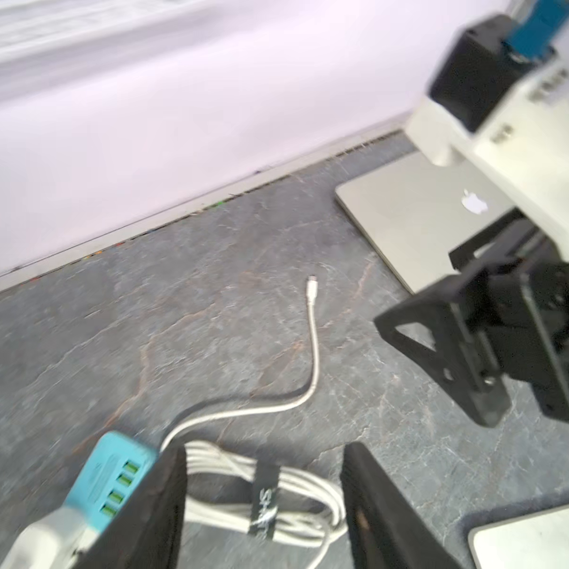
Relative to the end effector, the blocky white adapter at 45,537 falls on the left.
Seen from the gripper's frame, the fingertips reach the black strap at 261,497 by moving 0.5 cm to the right, 18.0 cm down and 9.7 cm forward.
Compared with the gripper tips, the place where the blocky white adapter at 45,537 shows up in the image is lower.
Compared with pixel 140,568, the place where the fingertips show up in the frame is higher.
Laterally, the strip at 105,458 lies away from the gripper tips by 13.0 cm to the left.
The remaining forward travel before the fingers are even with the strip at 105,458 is 11.9 cm.
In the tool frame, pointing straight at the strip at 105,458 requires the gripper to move down.
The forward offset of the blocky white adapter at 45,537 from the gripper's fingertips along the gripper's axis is 6.2 cm.
